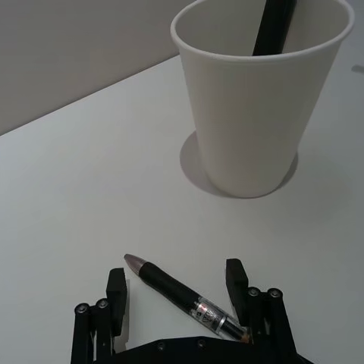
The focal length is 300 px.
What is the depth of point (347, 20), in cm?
13.4
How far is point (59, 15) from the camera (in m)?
0.28
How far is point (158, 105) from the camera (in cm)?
31.6
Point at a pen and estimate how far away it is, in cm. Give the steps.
Pixel: (168, 284)
Edge pixels: (179, 307), (191, 289)
Size in pixels = sqrt((191 - 179)^2 + (307 - 289)^2) = 22 px
Actual size ≈ 1.2 cm
Depth = focal length * actual size / size in pixels = 300 * 1.2 / 22 = 16.4 cm
